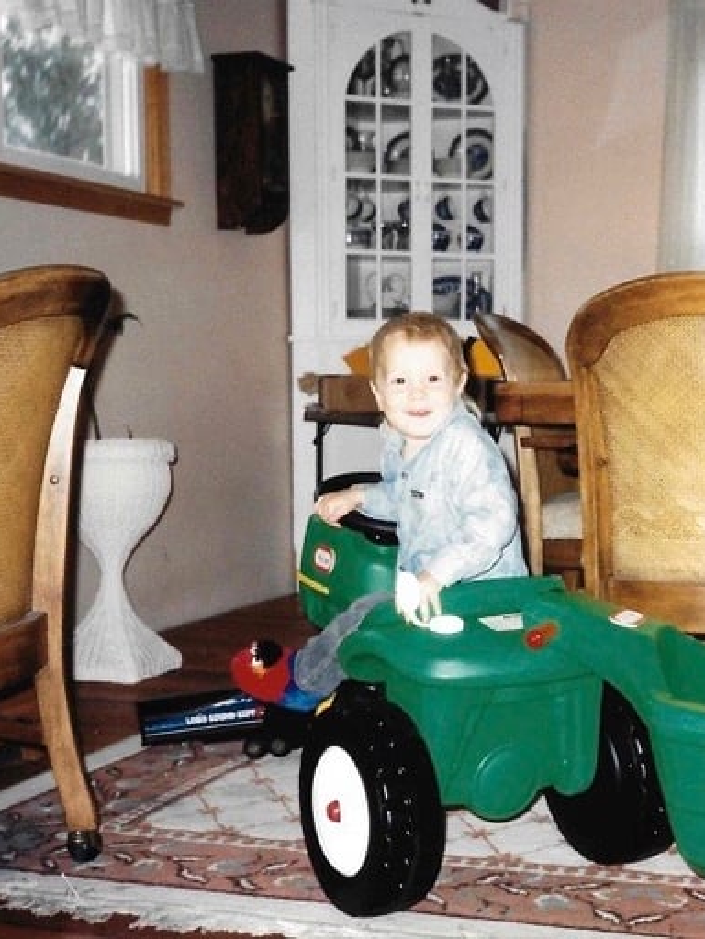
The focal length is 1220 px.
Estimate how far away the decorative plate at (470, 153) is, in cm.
515.6
